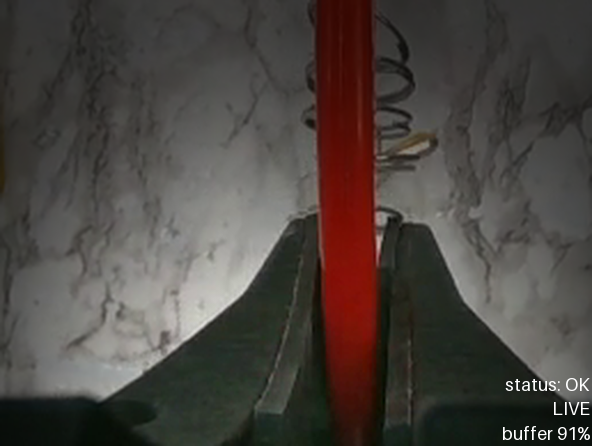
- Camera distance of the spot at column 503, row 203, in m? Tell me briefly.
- Depth: 0.440 m.
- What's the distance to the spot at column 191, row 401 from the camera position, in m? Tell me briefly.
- Roughly 0.080 m from the viewpoint.
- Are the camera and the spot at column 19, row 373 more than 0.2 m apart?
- Yes
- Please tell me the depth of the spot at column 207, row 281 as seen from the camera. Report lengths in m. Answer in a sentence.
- It's 0.418 m away.
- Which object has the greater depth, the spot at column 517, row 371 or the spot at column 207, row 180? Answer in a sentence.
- The spot at column 207, row 180 is the farther one.
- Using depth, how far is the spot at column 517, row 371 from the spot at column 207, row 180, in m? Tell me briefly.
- Straight line: 0.345 m.
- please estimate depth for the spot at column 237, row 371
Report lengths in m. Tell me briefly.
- Somewhere near 0.087 m.
